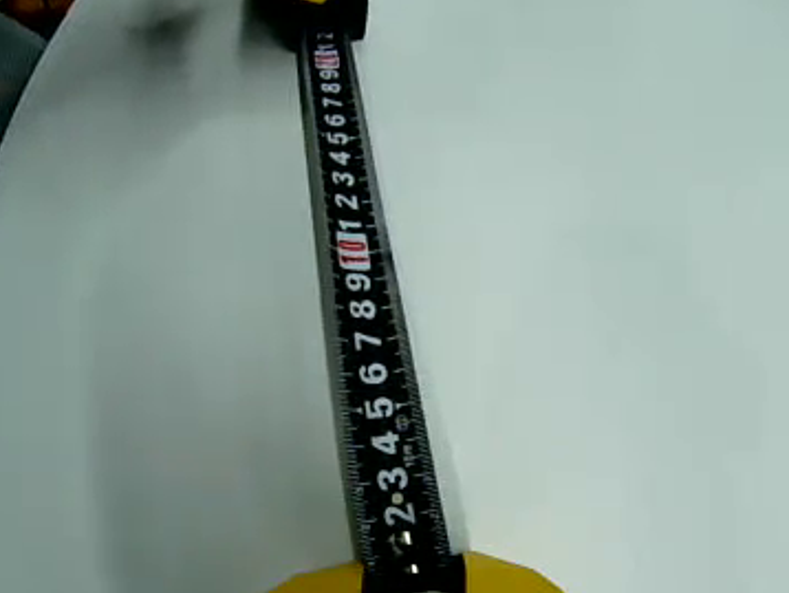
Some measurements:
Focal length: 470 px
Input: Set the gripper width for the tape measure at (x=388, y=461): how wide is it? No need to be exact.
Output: 0.02 meters
